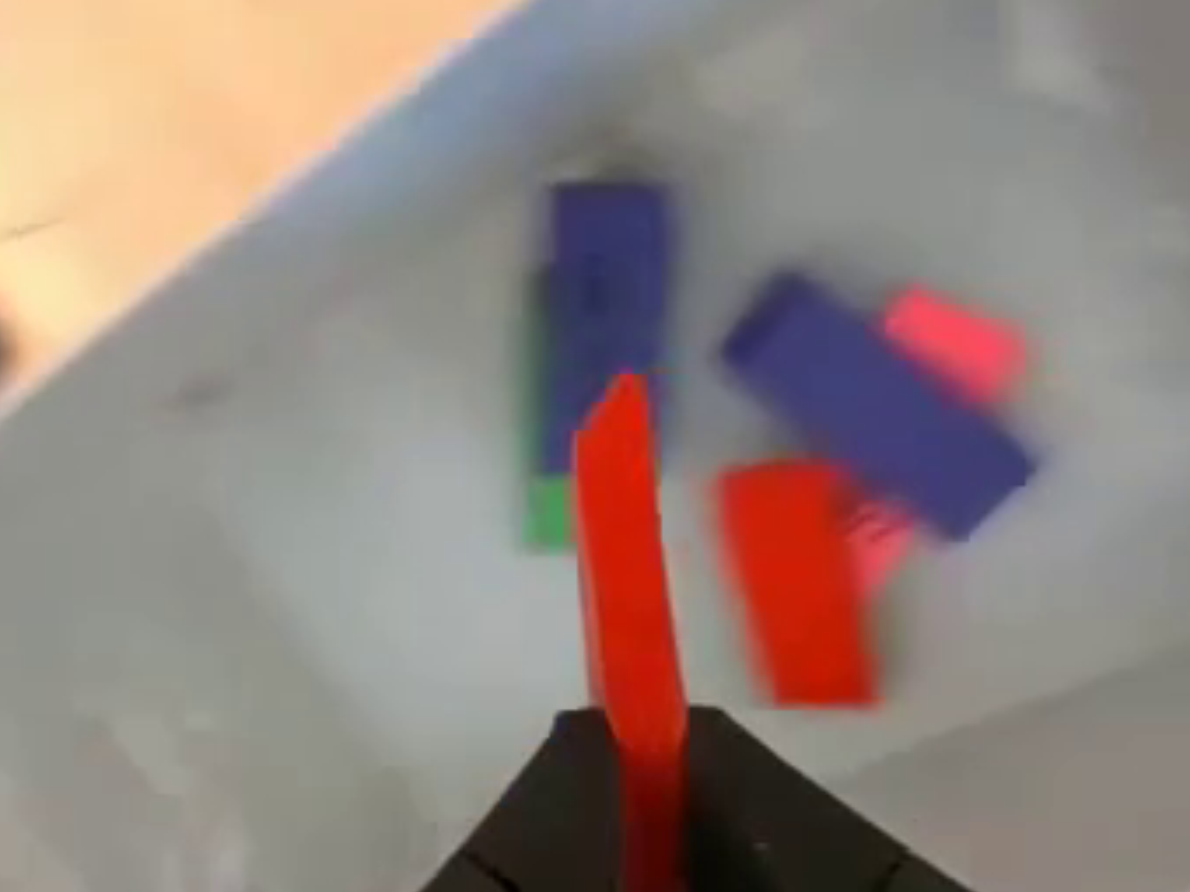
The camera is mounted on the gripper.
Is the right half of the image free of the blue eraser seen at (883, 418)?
no
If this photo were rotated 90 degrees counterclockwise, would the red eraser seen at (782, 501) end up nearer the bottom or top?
top
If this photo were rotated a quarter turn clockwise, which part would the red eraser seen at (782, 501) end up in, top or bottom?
bottom
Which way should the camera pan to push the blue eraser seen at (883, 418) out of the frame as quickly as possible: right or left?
left
